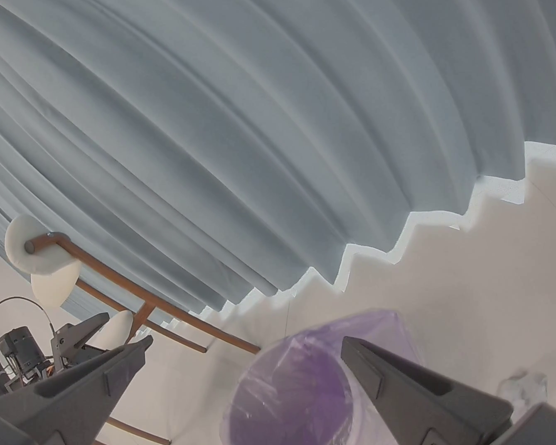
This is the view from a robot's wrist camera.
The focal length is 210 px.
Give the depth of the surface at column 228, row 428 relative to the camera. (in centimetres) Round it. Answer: 24 centimetres
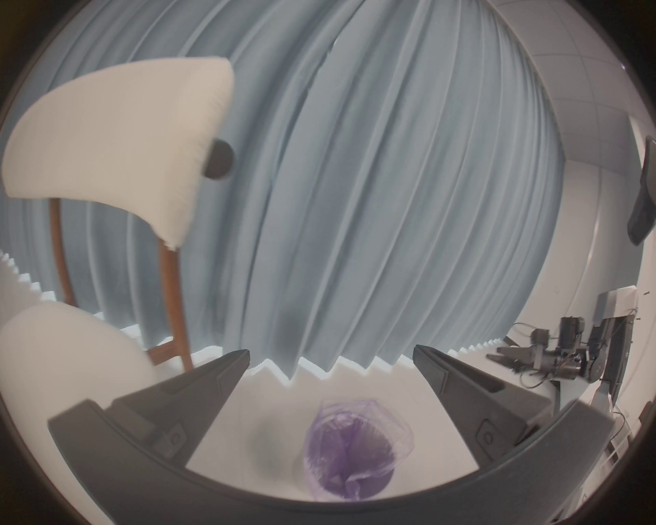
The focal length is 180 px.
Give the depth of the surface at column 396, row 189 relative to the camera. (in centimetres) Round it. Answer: 52 centimetres
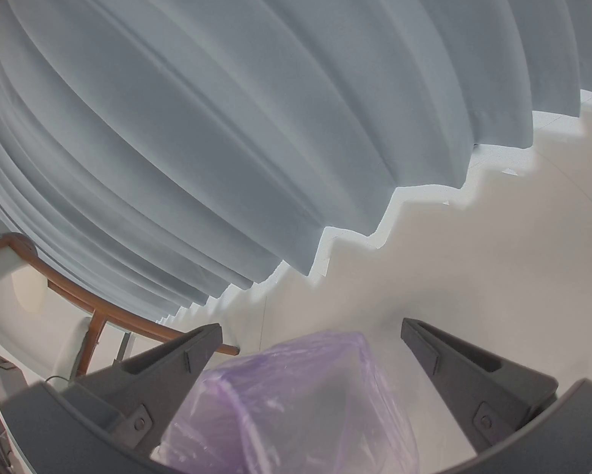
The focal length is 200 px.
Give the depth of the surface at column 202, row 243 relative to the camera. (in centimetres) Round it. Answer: 48 centimetres
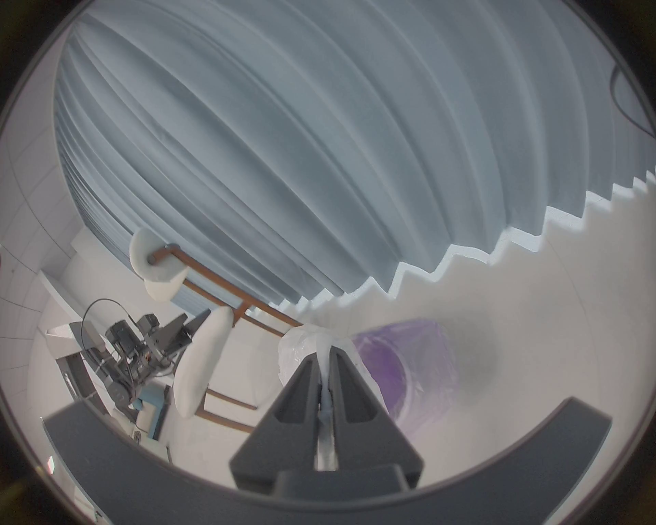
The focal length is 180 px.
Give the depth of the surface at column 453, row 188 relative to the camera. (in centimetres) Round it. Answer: 38 centimetres
